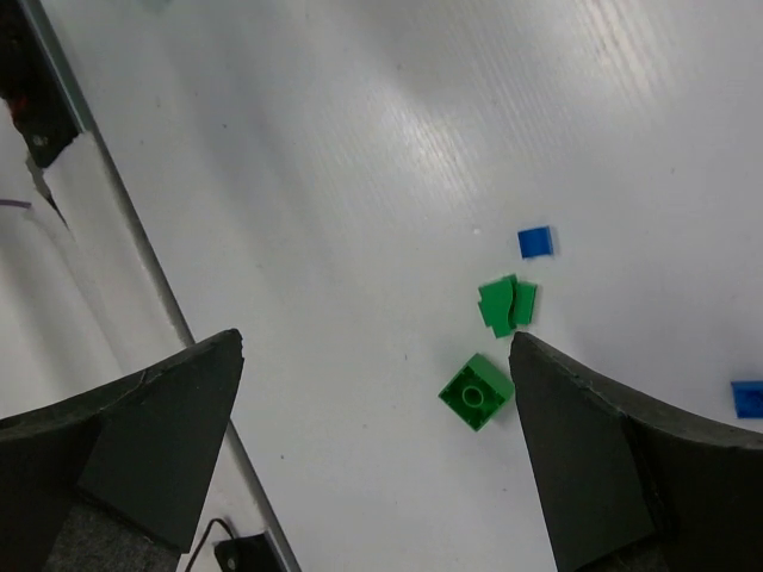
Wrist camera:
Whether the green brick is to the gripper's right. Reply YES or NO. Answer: YES
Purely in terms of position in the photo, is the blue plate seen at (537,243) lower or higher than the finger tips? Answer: The blue plate seen at (537,243) is higher in the photo.
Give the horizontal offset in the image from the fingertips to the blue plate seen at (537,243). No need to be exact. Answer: Something like 9 cm right.
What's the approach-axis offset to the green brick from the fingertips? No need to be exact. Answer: Something like 5 cm.
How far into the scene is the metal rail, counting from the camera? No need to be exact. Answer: 43 cm from the camera.
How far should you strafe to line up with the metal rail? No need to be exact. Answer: It's 22 cm left.
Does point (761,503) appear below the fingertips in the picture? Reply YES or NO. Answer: YES.
